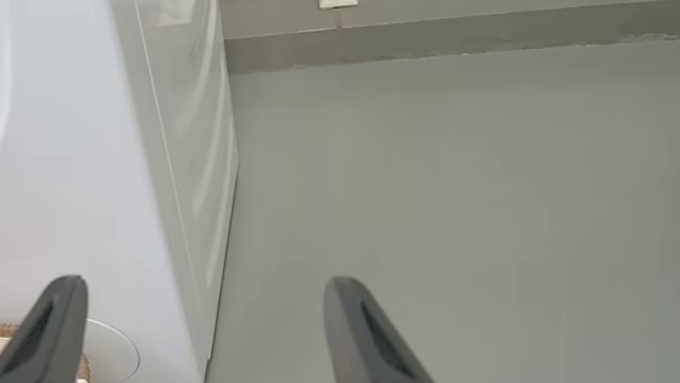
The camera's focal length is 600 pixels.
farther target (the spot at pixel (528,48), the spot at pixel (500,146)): spot at pixel (528,48)
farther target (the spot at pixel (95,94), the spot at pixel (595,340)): spot at pixel (595,340)
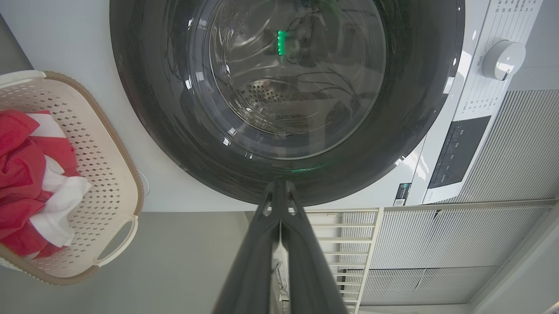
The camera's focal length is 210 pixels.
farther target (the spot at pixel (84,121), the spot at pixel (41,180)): spot at pixel (84,121)
